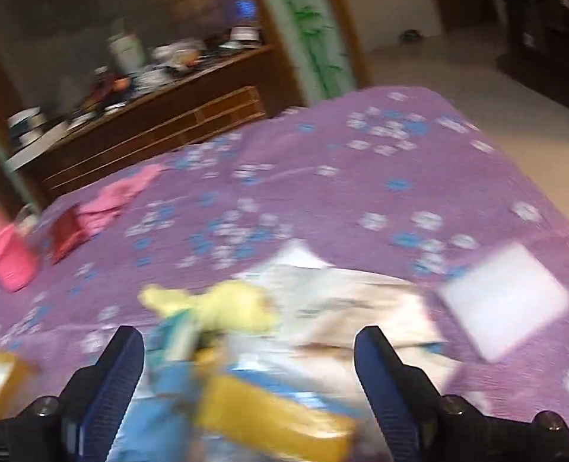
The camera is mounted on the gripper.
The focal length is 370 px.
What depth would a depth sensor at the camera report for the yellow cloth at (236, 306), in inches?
10.5
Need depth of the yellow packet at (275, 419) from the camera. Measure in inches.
6.7
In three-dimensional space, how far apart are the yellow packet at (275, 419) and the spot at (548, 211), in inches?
11.4
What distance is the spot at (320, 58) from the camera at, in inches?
49.1
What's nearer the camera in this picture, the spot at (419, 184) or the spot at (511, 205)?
spot at (511, 205)
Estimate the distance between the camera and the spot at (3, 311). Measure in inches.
18.2
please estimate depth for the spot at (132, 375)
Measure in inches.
3.8
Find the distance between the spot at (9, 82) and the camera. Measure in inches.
48.5
